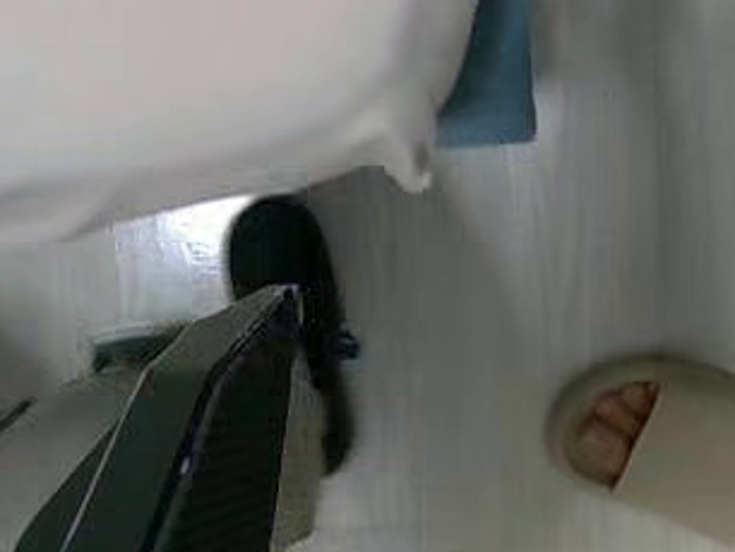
distance camera to the point at <640, 416>	67.5 centimetres
distance camera to the point at <570, 49>	62.9 centimetres
distance camera to the point at <678, 265>	66.9 centimetres
distance camera to the point at <366, 438>	71.3 centimetres
distance camera to the point at <719, 380>	68.0 centimetres
distance camera to the point at <515, 531>	72.7 centimetres
point-to-point distance the point at <719, 380>–the point at <515, 531>	18.5 centimetres
the point at <34, 354> depth from viewpoint	70.5 centimetres
